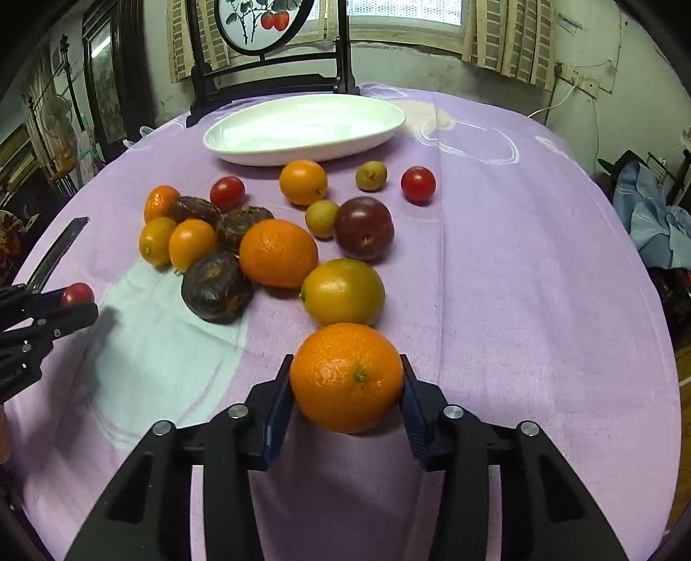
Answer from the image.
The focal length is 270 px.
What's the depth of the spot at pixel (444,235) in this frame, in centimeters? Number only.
18.2

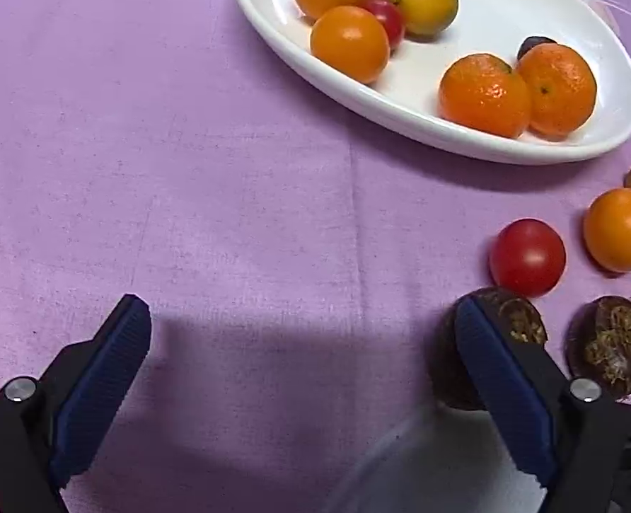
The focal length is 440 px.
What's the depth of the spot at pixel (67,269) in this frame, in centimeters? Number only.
14.0

